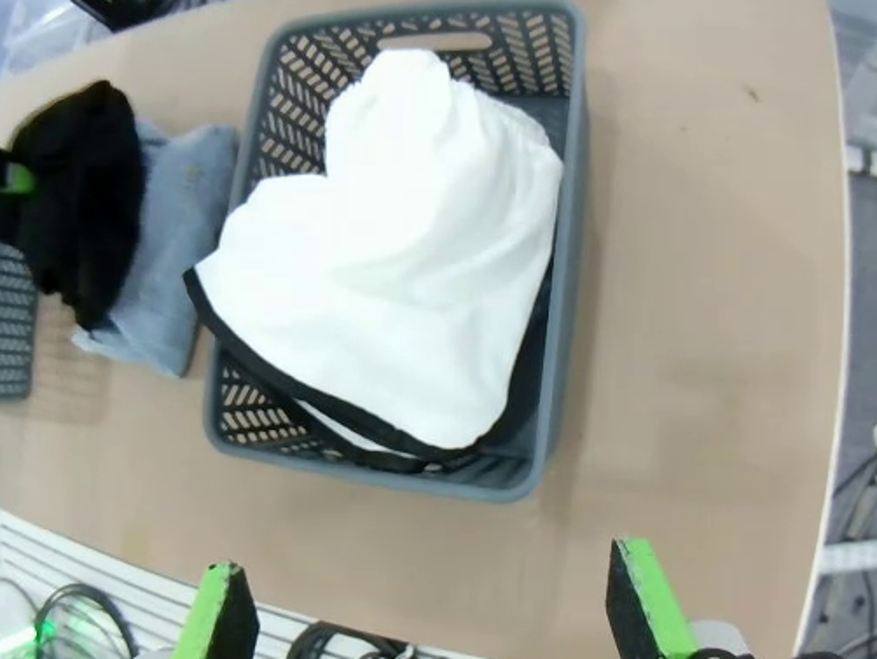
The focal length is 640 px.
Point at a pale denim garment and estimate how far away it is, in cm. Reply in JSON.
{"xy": [151, 329], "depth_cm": 51.2}
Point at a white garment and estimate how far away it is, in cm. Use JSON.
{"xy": [379, 280], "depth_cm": 33.3}
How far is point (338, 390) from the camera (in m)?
0.34
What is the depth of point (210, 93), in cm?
55.1
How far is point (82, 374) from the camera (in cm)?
59.4
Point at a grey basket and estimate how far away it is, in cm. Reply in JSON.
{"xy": [531, 65], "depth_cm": 40.8}
